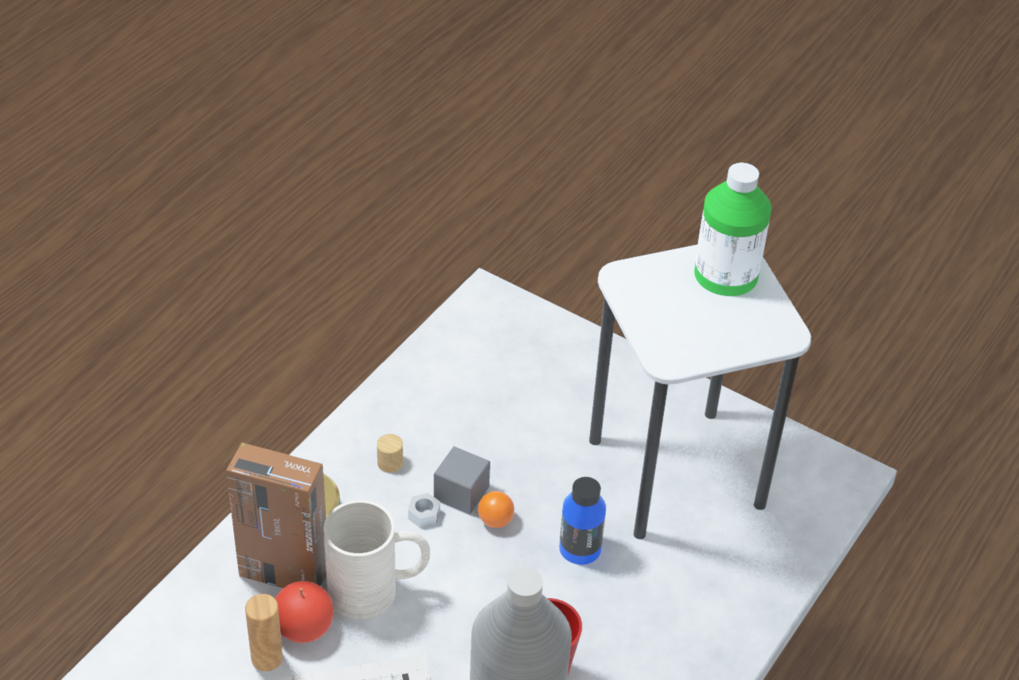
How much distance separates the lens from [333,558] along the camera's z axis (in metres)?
1.748

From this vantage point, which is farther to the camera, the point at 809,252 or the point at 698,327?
the point at 809,252

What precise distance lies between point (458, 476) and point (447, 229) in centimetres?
133.7

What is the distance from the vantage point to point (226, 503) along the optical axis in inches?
106.72

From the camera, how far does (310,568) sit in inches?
70.46

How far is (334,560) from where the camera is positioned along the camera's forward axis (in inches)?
68.85

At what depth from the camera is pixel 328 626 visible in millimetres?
1767

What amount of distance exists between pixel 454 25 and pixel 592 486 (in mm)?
1996

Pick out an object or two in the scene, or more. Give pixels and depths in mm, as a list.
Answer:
- block [462,480]: 1884 mm
- ball [496,509]: 1871 mm

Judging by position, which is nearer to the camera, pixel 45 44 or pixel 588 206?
pixel 588 206

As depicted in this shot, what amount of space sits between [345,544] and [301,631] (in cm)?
11.3

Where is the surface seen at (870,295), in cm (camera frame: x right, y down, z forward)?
(64.4, -7.9, 309.6)

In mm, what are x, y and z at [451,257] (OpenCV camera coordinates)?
(-104, -148, 3125)

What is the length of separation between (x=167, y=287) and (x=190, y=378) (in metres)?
0.226

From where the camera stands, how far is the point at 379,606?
180.1 centimetres

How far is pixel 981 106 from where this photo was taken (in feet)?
11.472

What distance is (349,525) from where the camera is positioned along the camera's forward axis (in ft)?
5.905

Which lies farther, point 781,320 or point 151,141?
point 151,141
